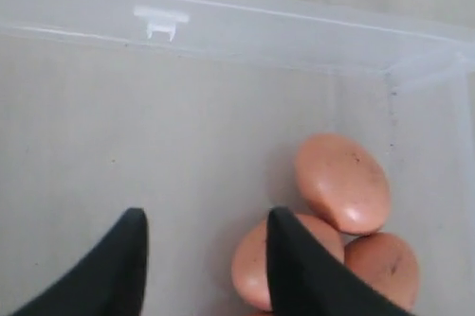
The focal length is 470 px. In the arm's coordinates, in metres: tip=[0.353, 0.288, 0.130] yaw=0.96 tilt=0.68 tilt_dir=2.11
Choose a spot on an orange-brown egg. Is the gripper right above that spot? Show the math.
Orange-brown egg: at (381, 258)
Going straight down, the gripper lands at: (126, 237)
Error right in the picture ~ 0.121 m
Error up in the picture ~ -0.008 m
Picture right, in the arm's axes = (cos(yaw), sin(yaw)) = (cos(0.96), sin(0.96)) = (0.574, 0.819)
Picture up, in the arm's axes = (-sin(yaw), cos(yaw)) = (-0.819, 0.574)
Move = error right * picture right + error up * picture up = 0.121 * (0.574, 0.819) + (-0.008) * (-0.819, 0.574) = (0.076, 0.095) m
New position = tip + move = (0.353, 0.288) + (0.076, 0.095) = (0.429, 0.383) m
Length of the move = sqrt(0.076**2 + 0.095**2) = 0.122 m
Lined up (within 0.02 m)? 0.122 >= 0.02, so no
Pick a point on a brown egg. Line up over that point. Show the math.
Brown egg: at (343, 184)
Going straight down, the gripper lands at: (126, 237)
Error right in the picture ~ 0.101 m
Error up in the picture ~ 0.028 m
Picture right, in the arm's axes = (cos(yaw), sin(yaw)) = (cos(0.96), sin(0.96)) = (0.574, 0.819)
Picture up, in the arm's axes = (-sin(yaw), cos(yaw)) = (-0.819, 0.574)
Move = error right * picture right + error up * picture up = 0.101 * (0.574, 0.819) + 0.028 * (-0.819, 0.574) = (0.035, 0.099) m
New position = tip + move = (0.353, 0.288) + (0.035, 0.099) = (0.388, 0.387) m
Length of the move = sqrt(0.035**2 + 0.099**2) = 0.105 m
Lined up to begin with (within 0.02 m)? 0.105 >= 0.02, so no
